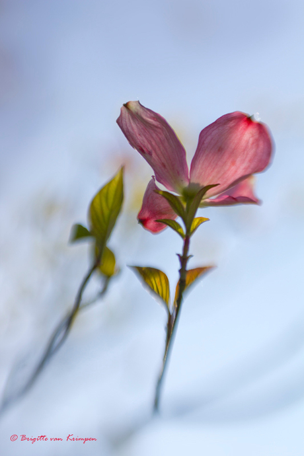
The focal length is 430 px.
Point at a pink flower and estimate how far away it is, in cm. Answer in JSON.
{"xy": [208, 163], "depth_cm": 18.1}
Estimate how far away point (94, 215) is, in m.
0.17
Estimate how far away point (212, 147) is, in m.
0.18
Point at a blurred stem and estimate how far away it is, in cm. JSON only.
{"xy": [173, 318], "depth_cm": 15.6}
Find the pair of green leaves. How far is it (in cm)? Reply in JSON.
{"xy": [103, 222], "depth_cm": 16.7}
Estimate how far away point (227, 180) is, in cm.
18.2
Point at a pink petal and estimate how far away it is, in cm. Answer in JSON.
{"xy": [155, 144], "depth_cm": 17.3}
